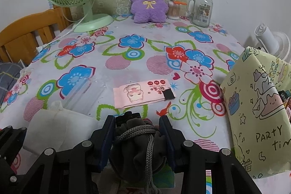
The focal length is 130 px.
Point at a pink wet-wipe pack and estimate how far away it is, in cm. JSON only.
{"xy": [143, 94], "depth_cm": 19.2}
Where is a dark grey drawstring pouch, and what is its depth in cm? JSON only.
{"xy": [138, 150], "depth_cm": 9.2}
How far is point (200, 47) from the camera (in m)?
0.31
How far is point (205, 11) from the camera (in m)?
0.37
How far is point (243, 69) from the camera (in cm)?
12.4
